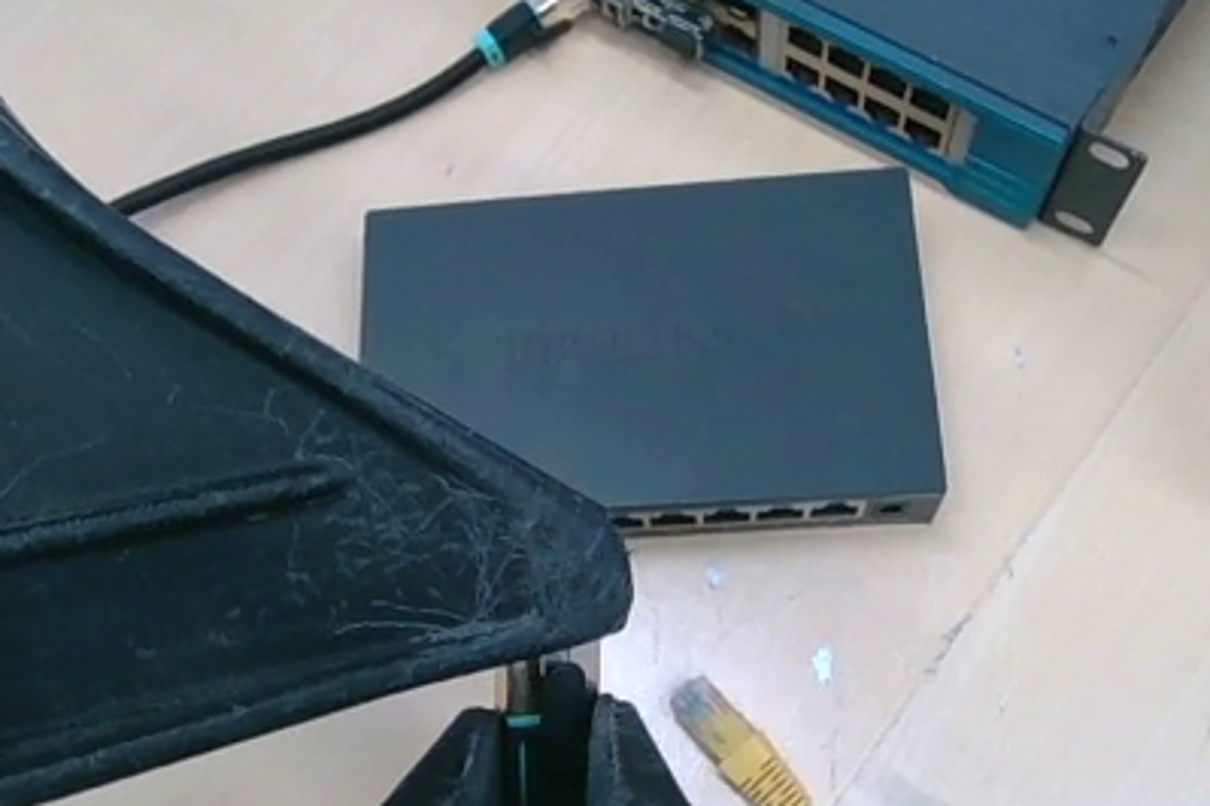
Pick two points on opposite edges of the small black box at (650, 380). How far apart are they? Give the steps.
Real size ≈ 9.9 cm
Edges: (635, 192), (663, 530)
Apparent size = sqrt((663 - 635)^2 + (530 - 192)^2) = 339 px
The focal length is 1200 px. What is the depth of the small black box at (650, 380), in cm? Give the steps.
Depth = focal length * real size / apparent size = 1200 * 9.9 / 339 = 35.0 cm
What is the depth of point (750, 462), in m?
0.316
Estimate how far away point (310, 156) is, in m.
0.389
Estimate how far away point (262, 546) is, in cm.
12.3
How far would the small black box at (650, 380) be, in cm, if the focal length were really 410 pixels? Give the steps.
Depth = focal length * real size / apparent size = 410 * 9.9 / 339 = 12.0 cm
